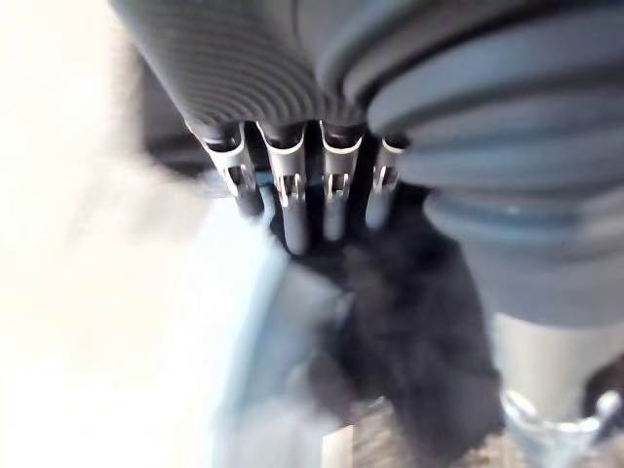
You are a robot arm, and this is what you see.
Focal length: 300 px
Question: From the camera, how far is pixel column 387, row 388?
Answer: about 0.096 m

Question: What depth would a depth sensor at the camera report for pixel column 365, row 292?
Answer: about 0.111 m

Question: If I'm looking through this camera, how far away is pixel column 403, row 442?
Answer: about 0.091 m

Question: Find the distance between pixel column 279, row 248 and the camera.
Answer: about 0.128 m

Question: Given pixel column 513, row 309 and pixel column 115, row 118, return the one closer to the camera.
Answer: pixel column 513, row 309

